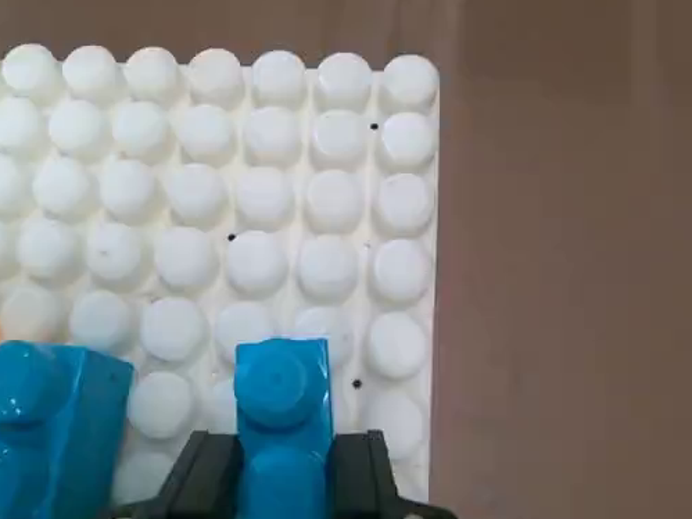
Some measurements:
Could you check which is nearer to the camera, the blue block near x=284, y=493 or pixel x=168, y=175?
blue block near x=284, y=493
how about pixel x=402, y=136, is it farther than 40 cm from the camera
Write 1 for yes and 0 for no.
0
Tell me if pixel x=599, y=96 is farther away than pixel x=222, y=153. Write 1 for yes and 0 for no.
1
What is the depth value of pixel x=592, y=93? Use cm. No need to be exact. Just the number.
30
